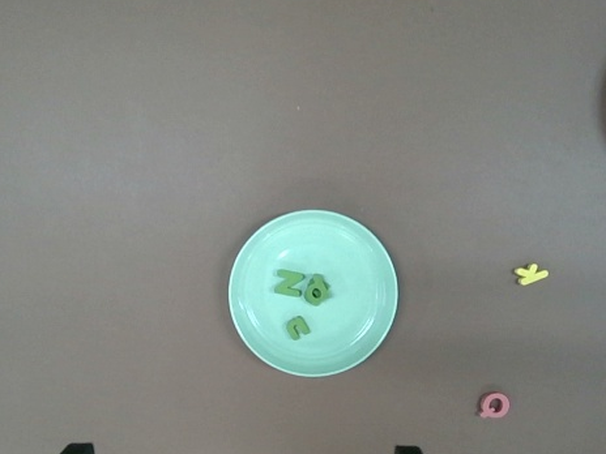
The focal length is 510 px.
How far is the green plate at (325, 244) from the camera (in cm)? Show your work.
Actual size ≈ 20.0 cm
Edge pixels: (229, 293), (397, 293)
Apparent size = 397 - 229 = 168 px
Distance = focal length · actual size / apparent size = 510 · 20.0 / 168 = 60.7 cm
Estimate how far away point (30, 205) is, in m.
0.626
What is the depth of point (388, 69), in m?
0.588
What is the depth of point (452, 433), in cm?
64.4
